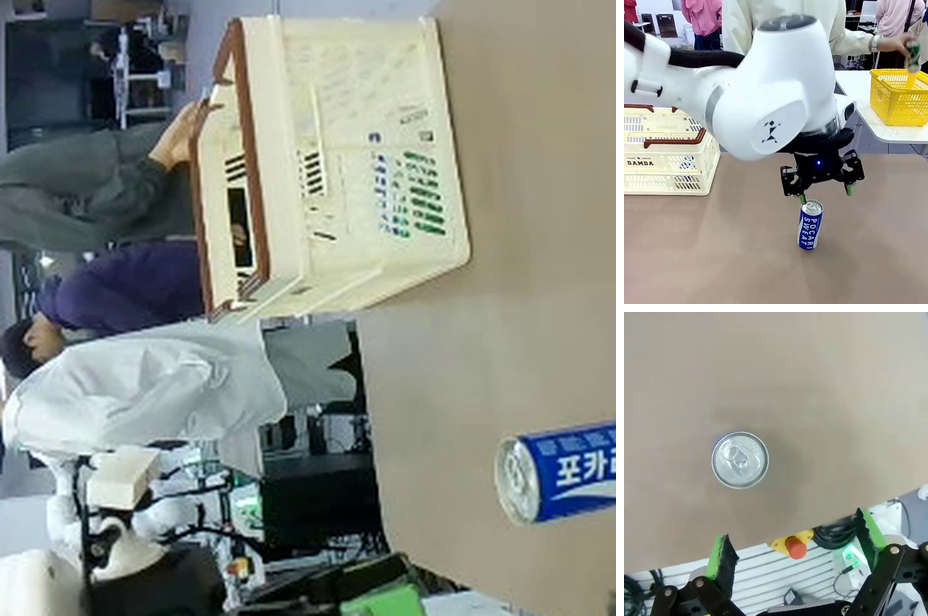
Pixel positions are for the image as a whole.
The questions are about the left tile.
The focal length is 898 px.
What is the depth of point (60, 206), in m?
1.864
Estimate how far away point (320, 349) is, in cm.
213.2
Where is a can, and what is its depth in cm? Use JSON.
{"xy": [607, 466], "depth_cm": 50.2}
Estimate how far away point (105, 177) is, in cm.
190.0
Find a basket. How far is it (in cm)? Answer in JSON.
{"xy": [327, 159], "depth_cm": 78.9}
